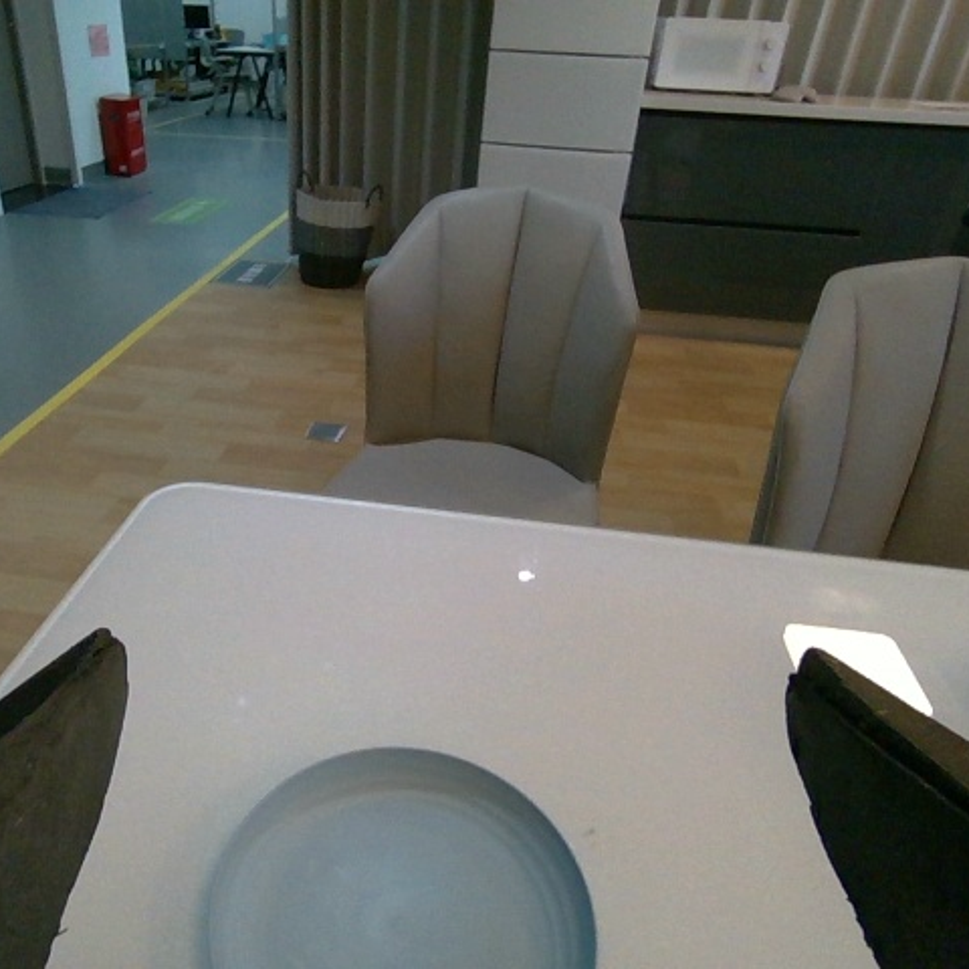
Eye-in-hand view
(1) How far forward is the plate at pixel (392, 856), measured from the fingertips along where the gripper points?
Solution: 21.5 centimetres
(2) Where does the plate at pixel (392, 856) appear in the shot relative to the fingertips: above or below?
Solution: below
